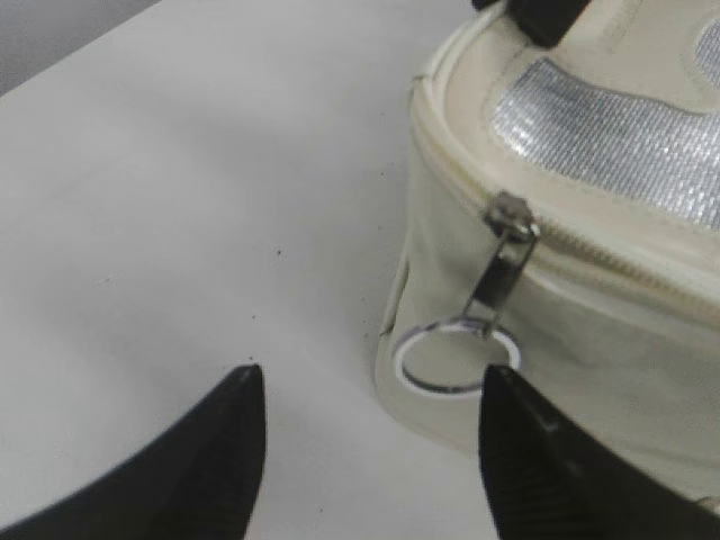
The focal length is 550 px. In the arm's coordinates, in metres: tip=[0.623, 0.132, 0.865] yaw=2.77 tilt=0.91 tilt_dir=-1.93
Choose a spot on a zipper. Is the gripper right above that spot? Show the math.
Zipper: pixel (585, 253)
Spot straight below the gripper: (371, 488)
Offset right in the image ~ 0.039 m
Offset up in the image ~ 0.019 m
Image right, in the arm's axes = (cos(yaw), sin(yaw)) = (cos(2.77), sin(2.77)) = (-0.932, 0.363)
Image up, in the arm's axes = (-sin(yaw), cos(yaw)) = (-0.363, -0.932)
Move = offset right * image right + offset up * image up = 0.039 * (-0.932, 0.363) + 0.019 * (-0.363, -0.932) = (-0.043, -0.004) m
Goal = tip + move = (0.623, 0.132) + (-0.043, -0.004) = (0.580, 0.128) m
Distance to move = sqrt((-0.043)**2 + (-0.004)**2) = 0.043 m
Lined up (within 0.02 m)? 0.043 >= 0.02, so no
